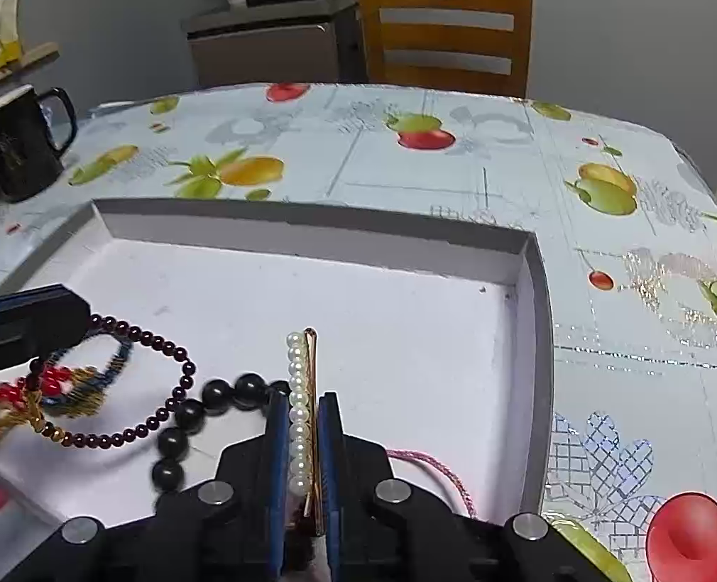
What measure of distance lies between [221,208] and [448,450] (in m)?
0.180

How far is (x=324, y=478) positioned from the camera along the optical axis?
87 mm

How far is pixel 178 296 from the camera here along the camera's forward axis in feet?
0.775

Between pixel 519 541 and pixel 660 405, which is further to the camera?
pixel 660 405

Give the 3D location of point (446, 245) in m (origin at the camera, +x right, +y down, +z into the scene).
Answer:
(0.045, -0.023, 0.221)

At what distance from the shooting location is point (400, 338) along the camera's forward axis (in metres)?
0.205

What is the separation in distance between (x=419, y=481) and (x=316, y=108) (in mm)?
401

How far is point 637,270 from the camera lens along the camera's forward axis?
238 mm

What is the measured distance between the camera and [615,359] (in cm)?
19.2

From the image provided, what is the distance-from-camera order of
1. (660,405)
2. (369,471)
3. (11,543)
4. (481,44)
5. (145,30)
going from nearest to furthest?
(369,471), (11,543), (660,405), (481,44), (145,30)

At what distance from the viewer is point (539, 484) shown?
11.6 cm

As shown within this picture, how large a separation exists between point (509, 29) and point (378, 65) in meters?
0.348

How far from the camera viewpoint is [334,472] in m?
0.086

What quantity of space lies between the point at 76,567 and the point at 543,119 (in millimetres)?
492

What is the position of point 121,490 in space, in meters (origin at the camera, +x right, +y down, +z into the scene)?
(-0.098, 0.085, 0.150)

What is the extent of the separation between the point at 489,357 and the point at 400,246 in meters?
0.075

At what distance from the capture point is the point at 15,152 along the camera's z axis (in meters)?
0.335

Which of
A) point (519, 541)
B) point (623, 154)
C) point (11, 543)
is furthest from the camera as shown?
point (623, 154)

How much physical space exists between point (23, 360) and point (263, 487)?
0.080 m

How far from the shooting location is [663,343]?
196 mm

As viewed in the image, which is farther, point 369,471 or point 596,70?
point 596,70

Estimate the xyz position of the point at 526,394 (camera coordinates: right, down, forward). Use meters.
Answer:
(0.067, 0.040, 0.159)

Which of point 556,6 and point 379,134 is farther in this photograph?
point 556,6
